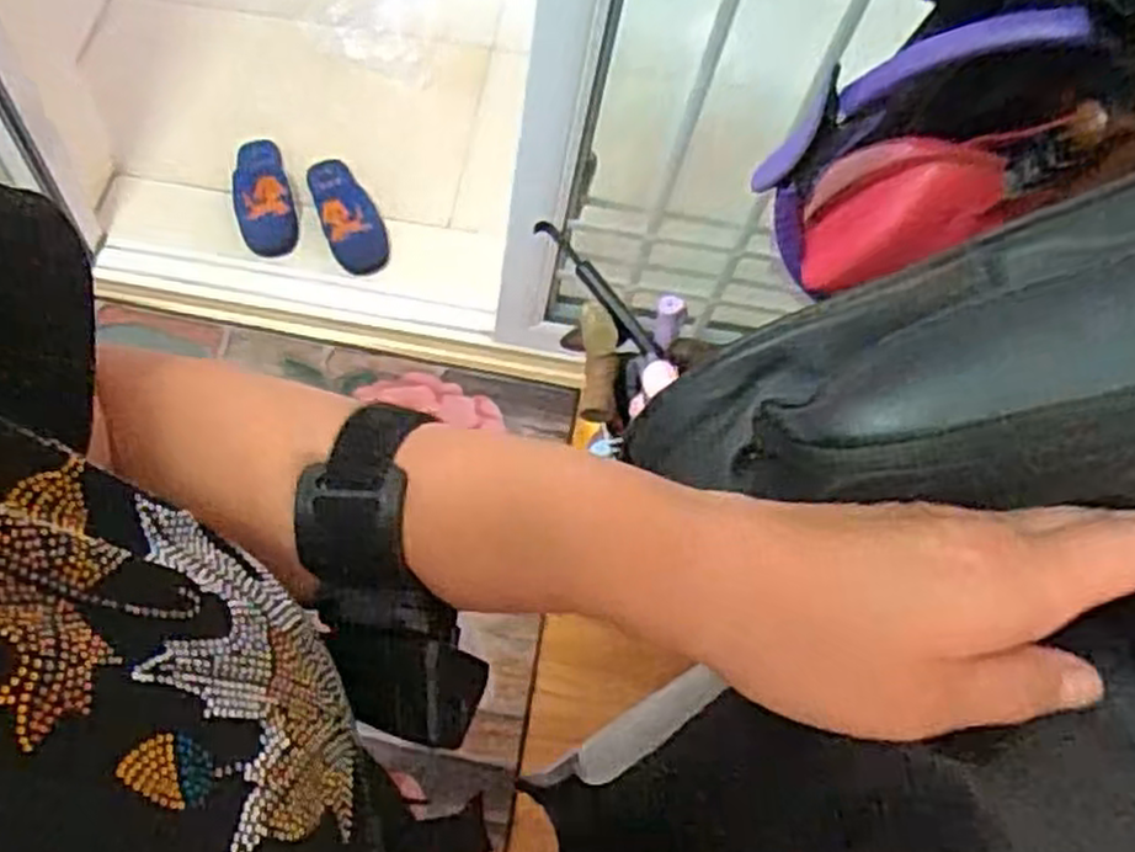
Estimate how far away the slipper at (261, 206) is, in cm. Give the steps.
Opposite edges: (251, 140), (275, 257)
Real size parallel to the image plane ≈ 21.4 cm
Apparent size = √((275 − 251)² + (257 − 140)²) = 119 px
Focal length ≈ 950 px
Distance from the camera = focal length × real size / apparent size = 950 × 21.4 / 119 = 170.8 cm
